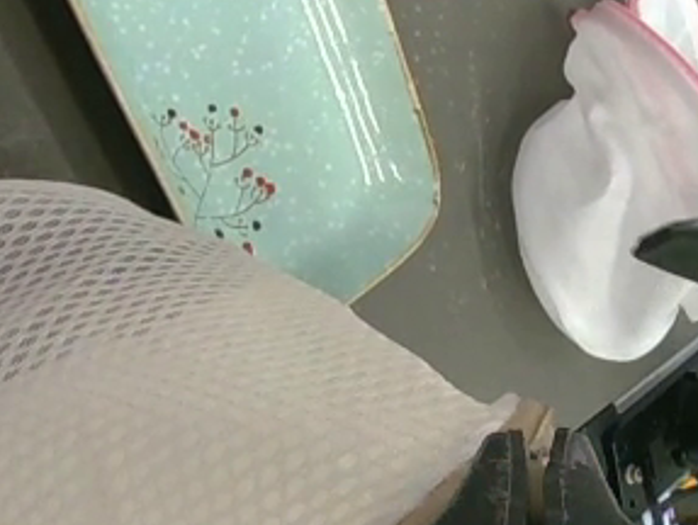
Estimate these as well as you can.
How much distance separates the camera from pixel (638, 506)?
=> Approximately 60.5 cm
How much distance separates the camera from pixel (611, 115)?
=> Approximately 48.1 cm
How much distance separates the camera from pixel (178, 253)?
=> Approximately 23.4 cm
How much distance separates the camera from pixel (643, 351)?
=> Approximately 53.3 cm
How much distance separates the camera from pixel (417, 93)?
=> Approximately 47.2 cm
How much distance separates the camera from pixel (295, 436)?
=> Approximately 17.5 cm
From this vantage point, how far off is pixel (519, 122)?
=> Approximately 53.0 cm
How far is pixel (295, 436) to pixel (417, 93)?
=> Approximately 32.0 cm
